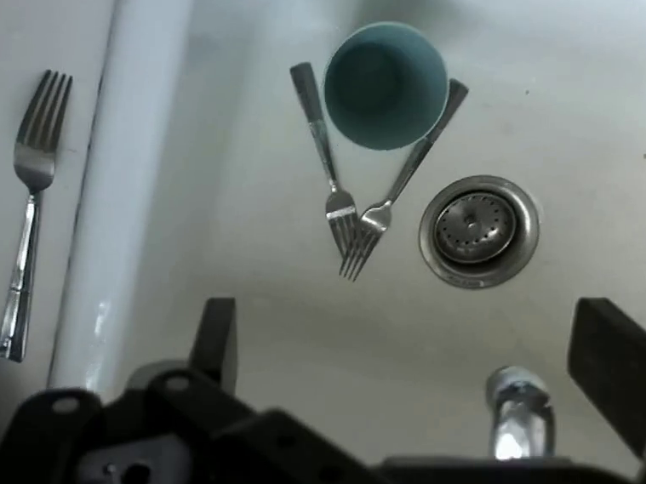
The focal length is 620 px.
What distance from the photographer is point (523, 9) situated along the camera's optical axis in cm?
51.1

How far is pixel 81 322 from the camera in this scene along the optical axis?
42.2 centimetres

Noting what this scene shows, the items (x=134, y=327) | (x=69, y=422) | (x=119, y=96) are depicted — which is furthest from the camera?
(x=134, y=327)

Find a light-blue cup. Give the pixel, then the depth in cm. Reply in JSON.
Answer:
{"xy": [385, 85], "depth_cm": 54.1}

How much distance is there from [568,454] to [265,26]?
1.559ft

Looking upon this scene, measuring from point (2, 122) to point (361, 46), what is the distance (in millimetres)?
282

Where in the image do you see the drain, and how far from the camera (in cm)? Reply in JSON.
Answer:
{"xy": [477, 232], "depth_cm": 62.6}

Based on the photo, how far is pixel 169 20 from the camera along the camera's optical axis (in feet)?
1.205

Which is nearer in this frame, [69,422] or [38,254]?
[69,422]

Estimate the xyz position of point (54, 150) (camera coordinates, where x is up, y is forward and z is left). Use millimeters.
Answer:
(58, 388, 171)

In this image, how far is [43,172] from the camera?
1.280ft

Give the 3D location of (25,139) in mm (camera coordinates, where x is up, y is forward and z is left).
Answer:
(65, 386, 188)

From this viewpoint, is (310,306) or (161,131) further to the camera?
(310,306)

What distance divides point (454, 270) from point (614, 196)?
16.2 centimetres

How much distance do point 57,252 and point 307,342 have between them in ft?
0.878

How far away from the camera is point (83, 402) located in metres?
0.106

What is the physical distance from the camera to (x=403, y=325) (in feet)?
2.087

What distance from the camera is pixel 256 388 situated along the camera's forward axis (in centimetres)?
56.7

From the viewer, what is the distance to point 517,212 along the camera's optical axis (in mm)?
619

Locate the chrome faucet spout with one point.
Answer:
[520,420]
